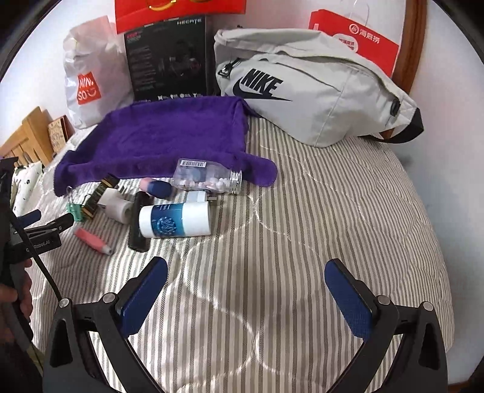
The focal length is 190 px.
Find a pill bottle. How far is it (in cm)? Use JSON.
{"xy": [206, 178], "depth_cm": 21.0}
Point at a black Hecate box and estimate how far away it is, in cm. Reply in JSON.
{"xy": [169, 57], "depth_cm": 30.4}
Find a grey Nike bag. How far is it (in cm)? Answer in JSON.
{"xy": [309, 88], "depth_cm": 23.4}
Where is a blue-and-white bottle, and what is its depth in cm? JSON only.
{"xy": [174, 219], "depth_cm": 17.3}
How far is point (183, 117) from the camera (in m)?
0.340
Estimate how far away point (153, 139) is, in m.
0.296
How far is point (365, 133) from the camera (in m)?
0.270
